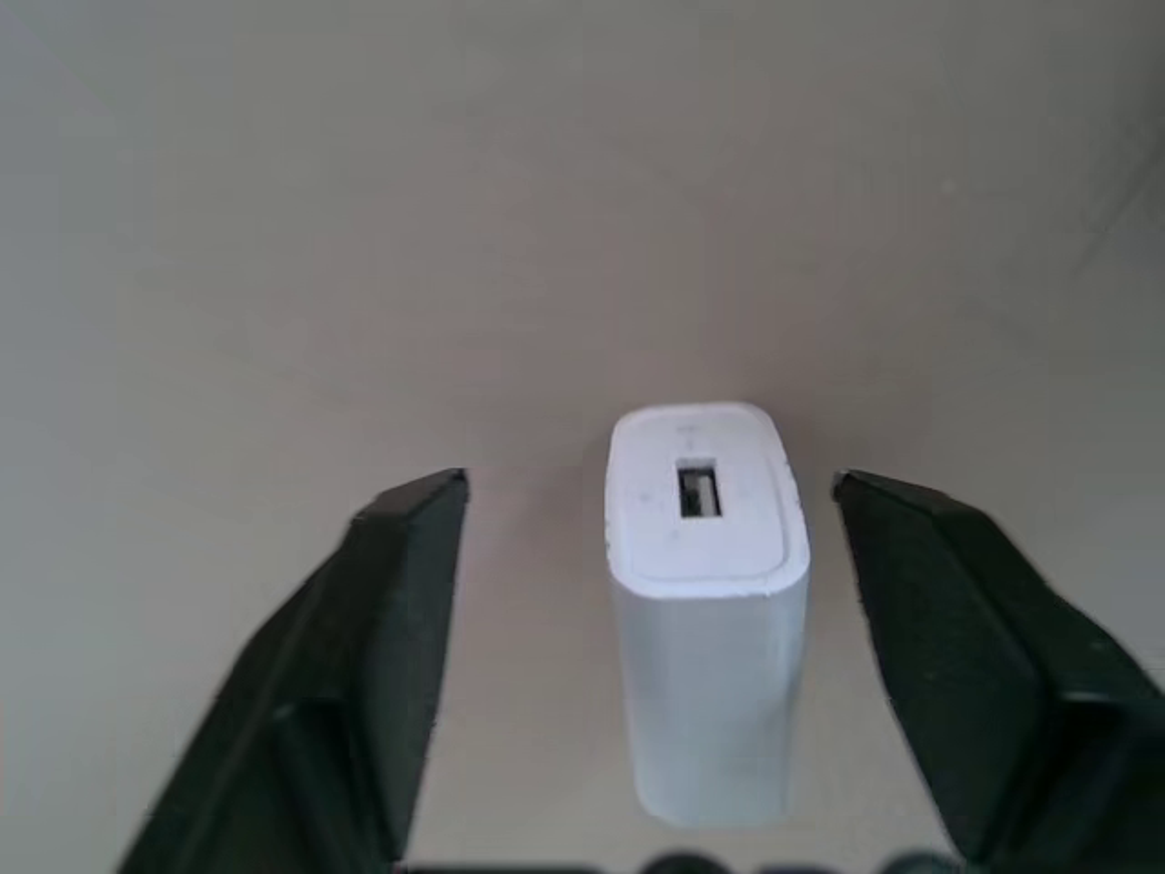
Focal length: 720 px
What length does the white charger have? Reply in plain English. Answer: The real-world length of the white charger comes to approximately 60 millimeters.
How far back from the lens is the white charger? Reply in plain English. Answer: Relative to the camera, the white charger sits at a depth of 82 millimeters.
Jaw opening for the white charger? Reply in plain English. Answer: The real-world width of the white charger is close to 23 millimeters.
